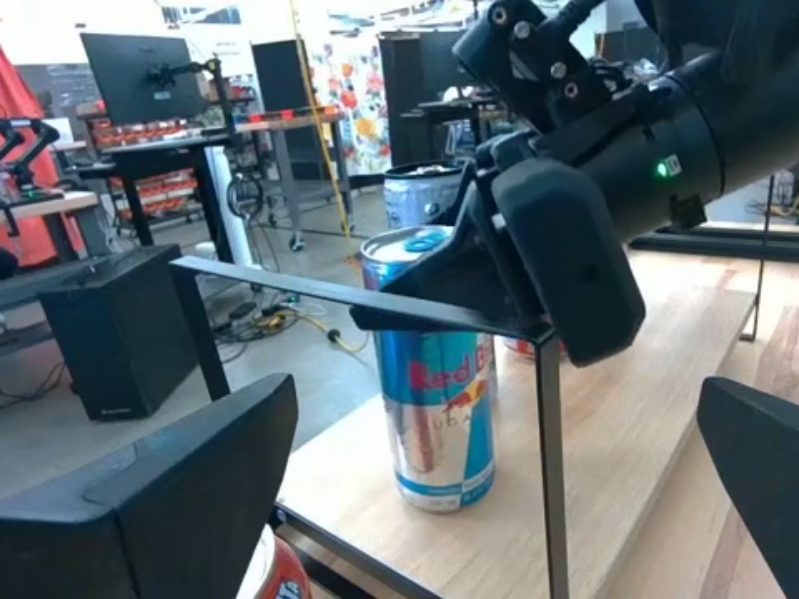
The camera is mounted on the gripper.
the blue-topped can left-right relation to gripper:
Left.
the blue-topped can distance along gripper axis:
12.1 centimeters.
